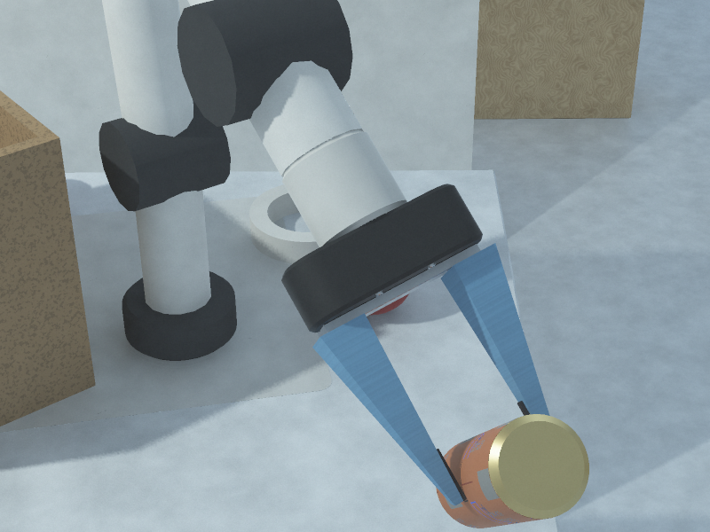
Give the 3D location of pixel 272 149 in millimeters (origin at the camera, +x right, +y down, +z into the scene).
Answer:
(-46, -66, 754)

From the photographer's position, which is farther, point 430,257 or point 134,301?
point 134,301

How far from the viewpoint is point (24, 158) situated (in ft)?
3.02

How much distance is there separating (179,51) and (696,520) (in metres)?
1.70

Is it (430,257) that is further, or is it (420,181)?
(420,181)

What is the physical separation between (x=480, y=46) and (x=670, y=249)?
762 mm

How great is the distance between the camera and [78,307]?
1.01 metres

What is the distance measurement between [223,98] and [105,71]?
3.111 feet

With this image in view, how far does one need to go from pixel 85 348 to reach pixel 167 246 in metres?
0.10

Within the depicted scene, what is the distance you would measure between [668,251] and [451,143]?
1.35 metres

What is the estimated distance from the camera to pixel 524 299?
9.144 feet

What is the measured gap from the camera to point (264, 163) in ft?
5.67

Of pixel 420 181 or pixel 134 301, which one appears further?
pixel 420 181

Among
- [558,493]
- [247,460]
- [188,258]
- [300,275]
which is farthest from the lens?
[188,258]

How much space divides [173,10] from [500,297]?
0.36 meters

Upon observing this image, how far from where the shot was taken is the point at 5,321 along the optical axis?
3.190ft

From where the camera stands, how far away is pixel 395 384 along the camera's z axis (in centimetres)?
72.9

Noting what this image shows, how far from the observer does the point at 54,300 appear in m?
0.99

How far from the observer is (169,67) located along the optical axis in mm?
970

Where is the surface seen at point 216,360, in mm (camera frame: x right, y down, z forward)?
(-112, 76, 1079)

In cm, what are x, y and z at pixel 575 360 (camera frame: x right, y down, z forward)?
(43.1, 18.5, 261.1)

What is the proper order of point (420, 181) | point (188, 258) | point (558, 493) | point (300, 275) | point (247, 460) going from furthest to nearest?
point (420, 181) > point (188, 258) > point (247, 460) > point (300, 275) > point (558, 493)

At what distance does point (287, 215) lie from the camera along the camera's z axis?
4.158 ft
